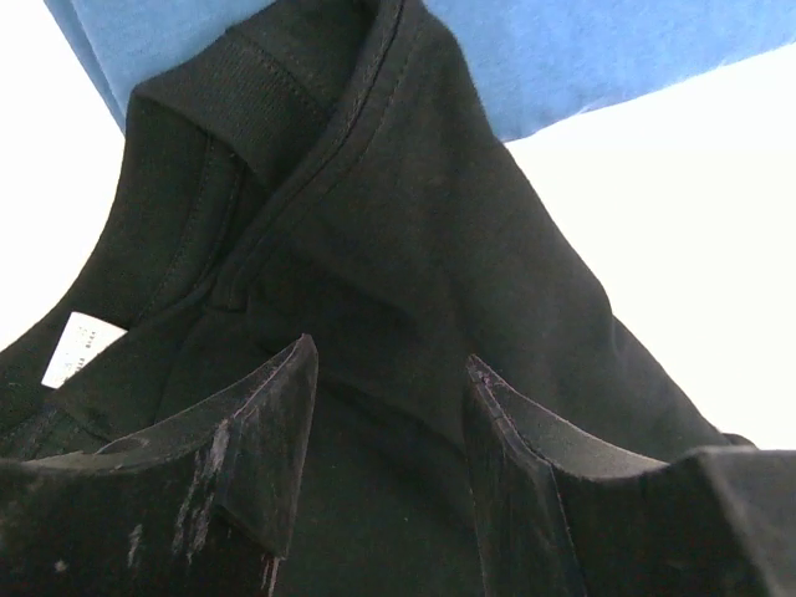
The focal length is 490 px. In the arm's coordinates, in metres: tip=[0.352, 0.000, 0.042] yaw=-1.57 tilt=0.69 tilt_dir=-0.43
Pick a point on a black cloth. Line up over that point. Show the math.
Black cloth: pixel (411, 224)
Where the gripper would land: (369, 352)
Offset right in the picture: about 0.008 m
Offset up in the picture: about 0.043 m
Picture right, in the arm's axes = (cos(yaw), sin(yaw)) = (cos(-1.57), sin(-1.57)) = (0.001, -1.000)
Picture up, in the arm's axes = (-sin(yaw), cos(yaw)) = (1.000, 0.001)
Move = offset right * picture right + offset up * picture up = 0.008 * (0.001, -1.000) + 0.043 * (1.000, 0.001) = (0.043, -0.008) m
New position = tip + move = (0.352, 0.000) + (0.043, -0.008) = (0.395, -0.008) m
Length of the move = sqrt(0.043^2 + (-0.008)^2) = 0.044 m
Lined up to begin with (within 0.02 m)? 0.044 >= 0.02, so no
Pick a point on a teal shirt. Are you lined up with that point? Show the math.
Teal shirt: pixel (597, 50)
Where the gripper would land: (369, 352)
Offset right in the picture: about 0.069 m
Offset up in the picture: about 0.092 m
Picture right, in the arm's axes = (cos(yaw), sin(yaw)) = (cos(-1.57), sin(-1.57)) = (0.001, -1.000)
Picture up, in the arm's axes = (-sin(yaw), cos(yaw)) = (1.000, 0.001)
Move = offset right * picture right + offset up * picture up = 0.069 * (0.001, -1.000) + 0.092 * (1.000, 0.001) = (0.092, -0.069) m
New position = tip + move = (0.352, 0.000) + (0.092, -0.069) = (0.444, -0.069) m
Length of the move = sqrt(0.092^2 + (-0.069)^2) = 0.115 m
Lined up (within 0.02 m)? 0.115 >= 0.02, so no
